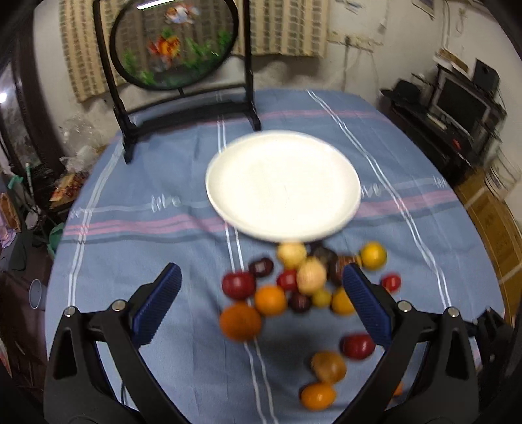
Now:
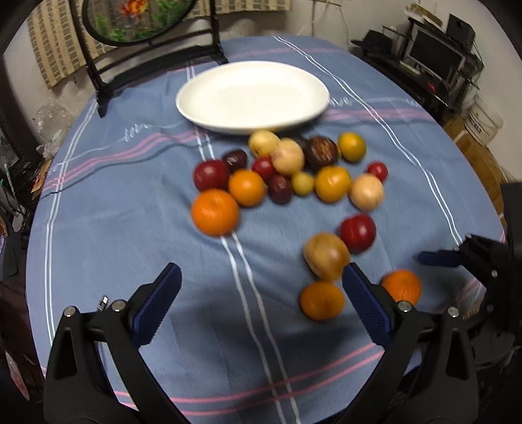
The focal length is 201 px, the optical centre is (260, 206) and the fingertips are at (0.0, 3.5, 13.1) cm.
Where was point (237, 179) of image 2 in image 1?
[263, 295]
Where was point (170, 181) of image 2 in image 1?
[197, 274]
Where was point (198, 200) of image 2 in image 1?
[226, 311]
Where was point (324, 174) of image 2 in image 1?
[341, 295]
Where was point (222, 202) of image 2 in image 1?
[247, 318]
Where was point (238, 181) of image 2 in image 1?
[264, 297]
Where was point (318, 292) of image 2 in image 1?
[316, 391]
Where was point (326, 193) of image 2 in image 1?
[340, 309]
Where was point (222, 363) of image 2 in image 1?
out of view
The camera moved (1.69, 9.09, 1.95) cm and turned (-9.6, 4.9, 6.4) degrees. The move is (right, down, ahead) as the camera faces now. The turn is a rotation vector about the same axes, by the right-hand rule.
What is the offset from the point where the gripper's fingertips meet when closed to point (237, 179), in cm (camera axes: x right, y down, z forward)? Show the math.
In image 1: (263, 295)
Lens distortion: too large to triangulate
Depth by eye ≈ 19.7 cm
Right of the camera = (x − centre x) × depth ÷ focal length = (237 − 260) × 19.7 ÷ 201 = -2.3 cm
Down from the camera = (y − centre y) × depth ÷ focal length = (179 − 206) × 19.7 ÷ 201 = -2.6 cm
From the fingertips = (right, down, depth) − fingertips = (-2.3, -2.6, 19.7) − (0.0, 3.5, 13.1) = (-2.3, -6.1, 6.6) cm
Between the fingers? no
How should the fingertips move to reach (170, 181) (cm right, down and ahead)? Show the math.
In image 1: (197, 274)
Lens distortion: too large to triangulate
Depth by eye ≈ 23.0 cm
Right of the camera ≈ -11.3 cm
Down from the camera ≈ -3.1 cm
From the fingertips = (right, down, depth) − fingertips = (-11.3, -3.1, 23.0) − (0.0, 3.5, 13.1) = (-11.3, -6.6, 9.9) cm
Between the fingers? no
